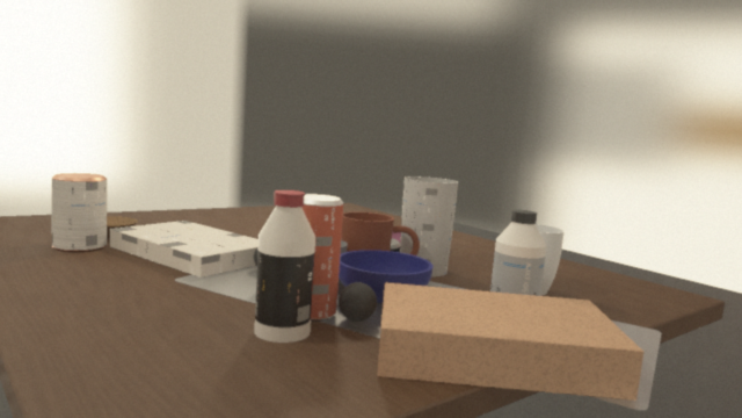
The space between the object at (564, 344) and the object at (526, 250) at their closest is 5.4cm.
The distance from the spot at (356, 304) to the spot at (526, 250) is 21.6cm.
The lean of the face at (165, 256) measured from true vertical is 0 degrees.
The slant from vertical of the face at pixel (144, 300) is 90 degrees.
